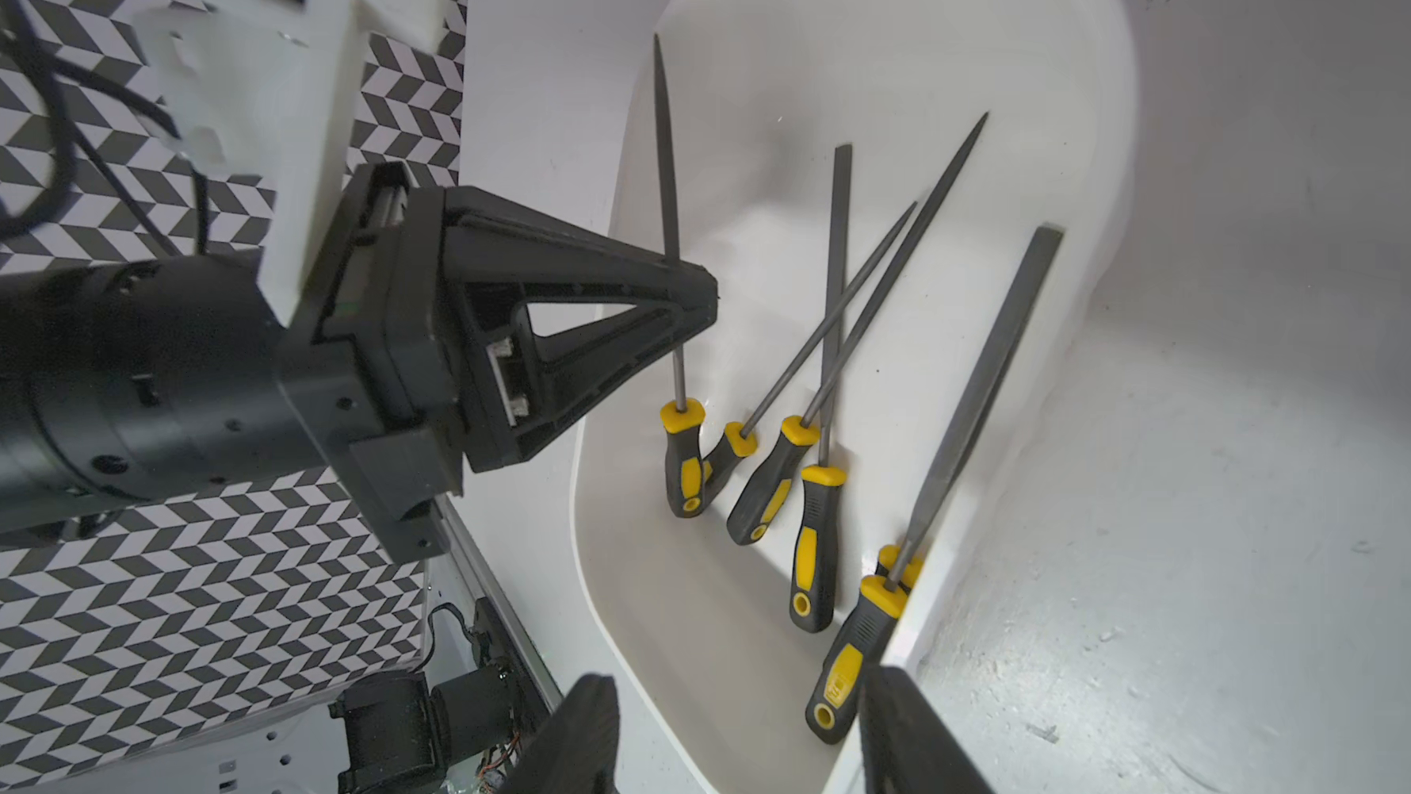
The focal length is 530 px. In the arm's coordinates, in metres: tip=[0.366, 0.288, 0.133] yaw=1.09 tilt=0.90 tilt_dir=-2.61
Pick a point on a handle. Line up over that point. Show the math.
Handle: at (768, 488)
Going straight down, the gripper lands at: (957, 530)
Offset right in the image ≈ -0.070 m
Offset up in the image ≈ 0.003 m
Image right, in the arm's axes = (cos(yaw), sin(yaw)) = (cos(1.09), sin(1.09)) = (0.462, 0.887)
Image up, in the arm's axes = (-sin(yaw), cos(yaw)) = (-0.887, 0.462)
Move = offset right * image right + offset up * image up = -0.070 * (0.462, 0.887) + 0.003 * (-0.887, 0.462) = (-0.035, -0.061) m
New position = tip + move = (0.366, 0.288) + (-0.035, -0.061) = (0.331, 0.227) m
Length of the move = sqrt((-0.035)^2 + (-0.061)^2) = 0.070 m
Lined up before moving (within 0.02 m)? 0.070 >= 0.02, so no
